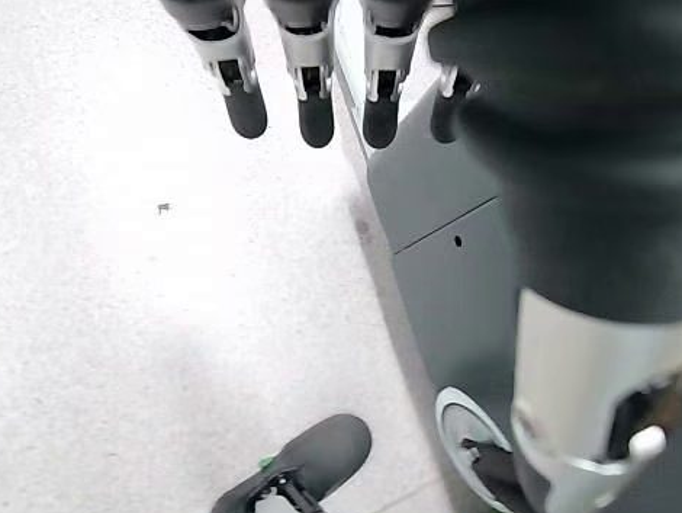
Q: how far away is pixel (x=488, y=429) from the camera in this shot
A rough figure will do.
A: 440 millimeters
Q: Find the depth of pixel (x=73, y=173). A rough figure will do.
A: 540 millimeters
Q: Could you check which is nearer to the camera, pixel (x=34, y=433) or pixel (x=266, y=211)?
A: Pixel (x=34, y=433)
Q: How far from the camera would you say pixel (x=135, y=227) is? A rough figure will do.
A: 539 millimeters
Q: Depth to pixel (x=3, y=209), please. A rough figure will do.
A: 510 millimeters
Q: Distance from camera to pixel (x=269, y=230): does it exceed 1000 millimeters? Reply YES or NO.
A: NO
